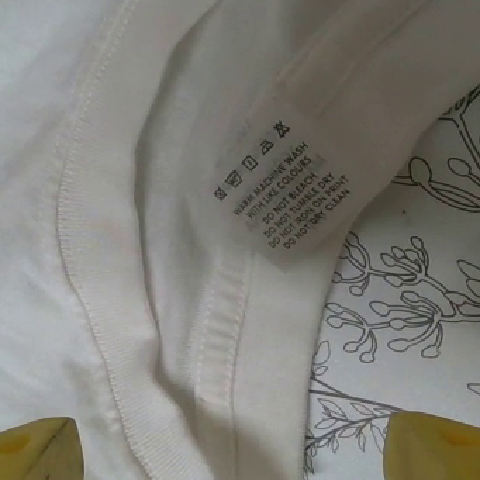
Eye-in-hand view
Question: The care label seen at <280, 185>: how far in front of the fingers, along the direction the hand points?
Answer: 3.7 cm

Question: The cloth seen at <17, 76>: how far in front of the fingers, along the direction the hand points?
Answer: 9.1 cm

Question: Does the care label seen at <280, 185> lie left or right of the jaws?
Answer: right

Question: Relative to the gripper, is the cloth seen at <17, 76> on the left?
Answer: yep

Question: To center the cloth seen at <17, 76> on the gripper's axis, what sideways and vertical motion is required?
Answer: left: 6.0 cm and up: 4.5 cm

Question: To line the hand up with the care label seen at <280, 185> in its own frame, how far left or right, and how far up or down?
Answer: right: 1.0 cm and up: 3.2 cm

